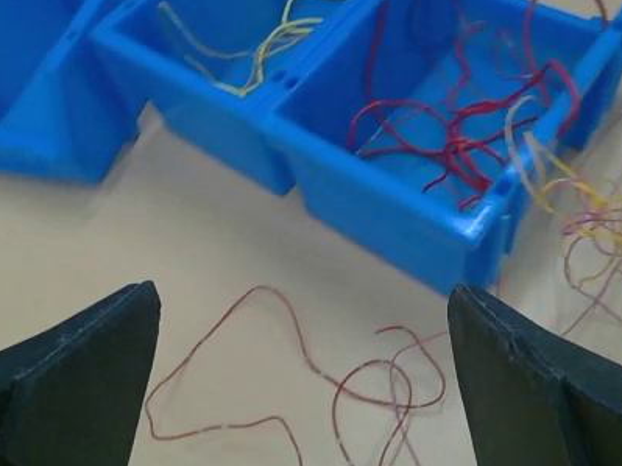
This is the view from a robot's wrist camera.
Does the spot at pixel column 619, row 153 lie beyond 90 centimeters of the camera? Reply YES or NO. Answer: NO.
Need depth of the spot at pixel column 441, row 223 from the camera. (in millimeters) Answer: 302
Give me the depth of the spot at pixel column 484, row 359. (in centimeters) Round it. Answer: 12
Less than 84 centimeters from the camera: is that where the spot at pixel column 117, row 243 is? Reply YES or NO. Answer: YES.
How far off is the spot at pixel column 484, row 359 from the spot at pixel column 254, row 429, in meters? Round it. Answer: 0.28
